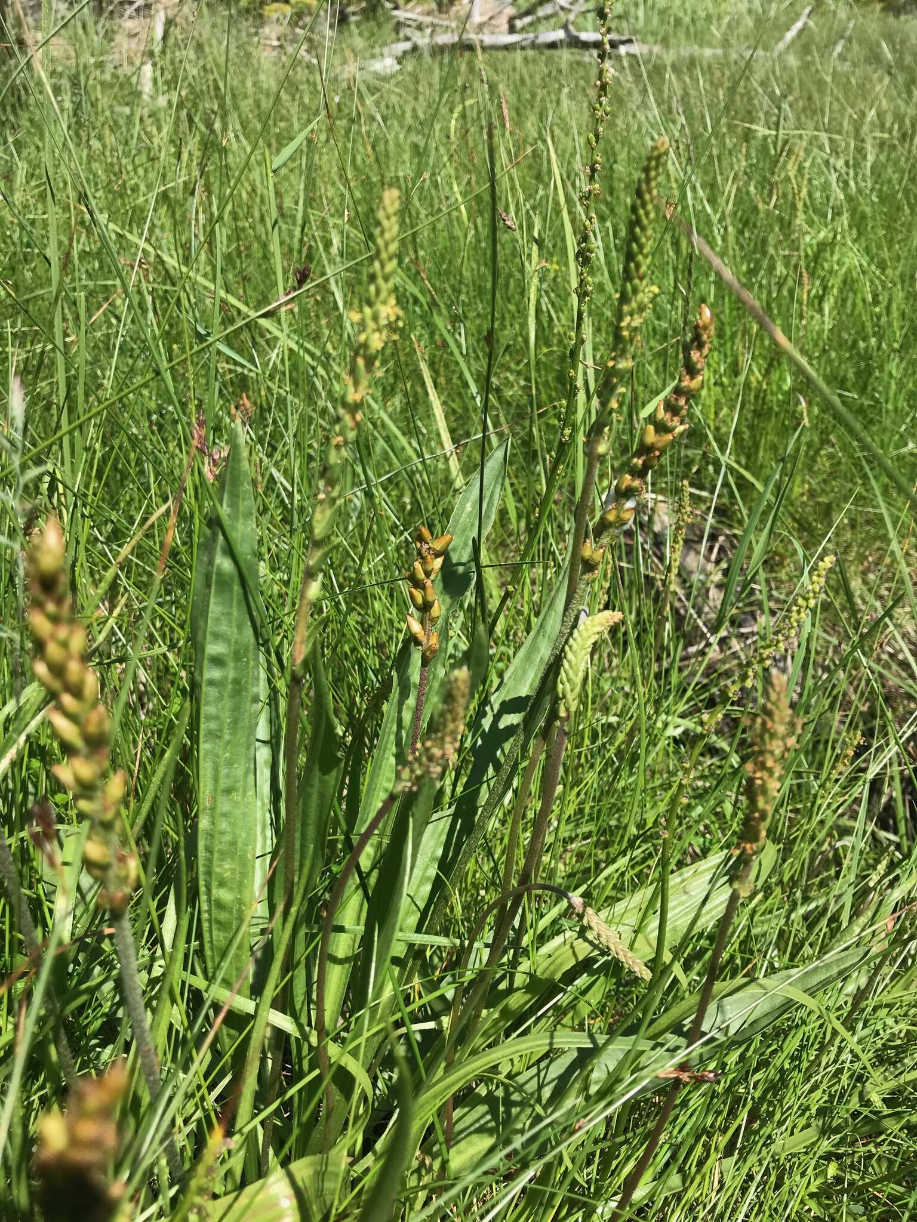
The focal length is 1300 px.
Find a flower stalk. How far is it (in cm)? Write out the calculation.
Pixel: (91, 771)
Edge pixels: (46, 522), (174, 1177)
Size in the image = √((174 - 46)² + (1177 - 522)²) = 667 px
True size ≈ 12.3 cm
Depth = focal length × true size / size in the image = 1300 × 12.3 / 667 = 24.0 cm
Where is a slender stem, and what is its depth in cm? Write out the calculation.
Pixel: (290, 833)
Edge pixels: (265, 1171), (310, 570)
Size in the image = √((310 - 265)² + (1171 - 570)²) = 603 px
True size ≈ 15.2 cm
Depth = focal length × true size / size in the image = 1300 × 15.2 / 603 = 32.8 cm
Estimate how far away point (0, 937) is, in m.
0.41
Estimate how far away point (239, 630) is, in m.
0.40
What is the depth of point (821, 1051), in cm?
45.0
